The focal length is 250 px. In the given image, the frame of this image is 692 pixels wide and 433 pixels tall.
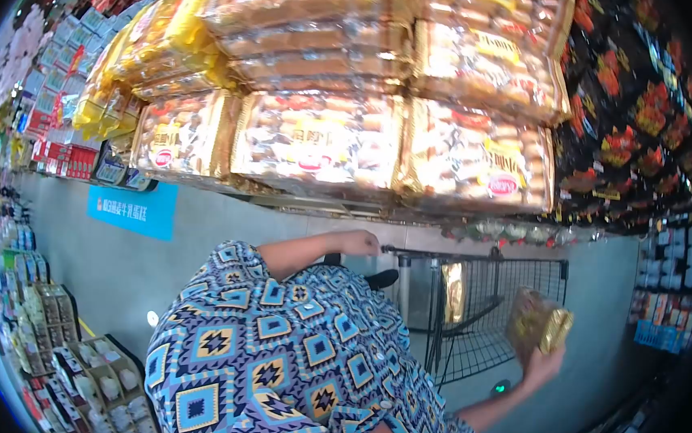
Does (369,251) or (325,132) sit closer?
(325,132)

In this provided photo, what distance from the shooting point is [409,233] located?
56.77 inches

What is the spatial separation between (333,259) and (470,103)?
3.909ft

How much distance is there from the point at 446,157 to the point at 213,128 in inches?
18.10

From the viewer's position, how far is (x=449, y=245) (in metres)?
1.402

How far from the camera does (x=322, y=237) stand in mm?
516

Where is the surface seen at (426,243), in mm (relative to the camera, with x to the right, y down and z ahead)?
(477, 159, 1417)

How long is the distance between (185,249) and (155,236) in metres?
0.417

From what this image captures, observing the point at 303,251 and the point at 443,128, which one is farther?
the point at 303,251

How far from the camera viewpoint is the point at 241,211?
1455 mm

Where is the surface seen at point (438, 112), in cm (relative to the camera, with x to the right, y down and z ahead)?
(17.9, -19.8, 42.5)

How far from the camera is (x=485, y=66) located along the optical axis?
334 mm

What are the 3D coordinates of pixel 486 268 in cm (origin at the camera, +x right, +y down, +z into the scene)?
(65.4, 24.5, 101.4)

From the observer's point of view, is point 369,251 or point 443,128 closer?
point 443,128

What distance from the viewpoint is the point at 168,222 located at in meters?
1.587

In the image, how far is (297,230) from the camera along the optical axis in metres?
1.498

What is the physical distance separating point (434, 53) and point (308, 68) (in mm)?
232

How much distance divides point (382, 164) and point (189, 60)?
0.422 metres

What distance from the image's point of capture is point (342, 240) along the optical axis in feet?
1.767

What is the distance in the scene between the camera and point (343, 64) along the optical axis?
38.2cm

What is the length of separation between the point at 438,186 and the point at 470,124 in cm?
15.2
